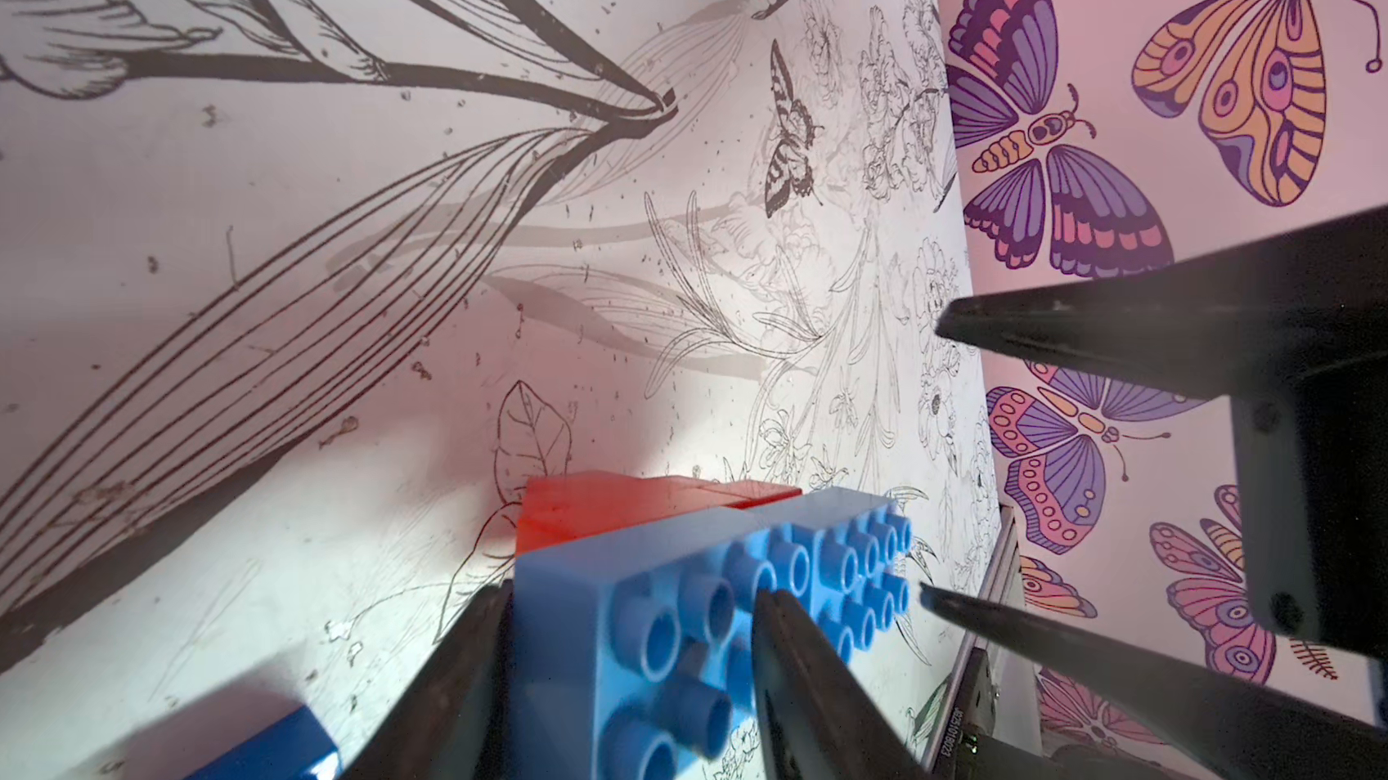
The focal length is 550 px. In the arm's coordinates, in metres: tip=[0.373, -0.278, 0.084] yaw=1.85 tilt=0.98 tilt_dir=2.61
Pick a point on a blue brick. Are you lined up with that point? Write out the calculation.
Blue brick: at (630, 661)
Where the gripper would land if lowered straight down: (641, 619)
Gap right in the image ≈ -0.017 m
Gap up in the image ≈ 0.003 m
Image right, in the arm's axes = (cos(yaw), sin(yaw)) = (cos(1.85), sin(1.85)) = (-0.276, 0.961)
Image up, in the arm's axes = (-sin(yaw), cos(yaw)) = (-0.961, -0.276)
Move = gap right × image right + gap up × image up = -0.017 × (-0.276, 0.961) + 0.003 × (-0.961, -0.276) = (0.002, -0.017) m
Target = tip + move = (0.373, -0.278) + (0.002, -0.017) = (0.375, -0.295) m
Length of the move = √(0.002² + (-0.017)²) = 0.017 m
Lined up (within 0.02 m)? 0.017 < 0.02, so yes
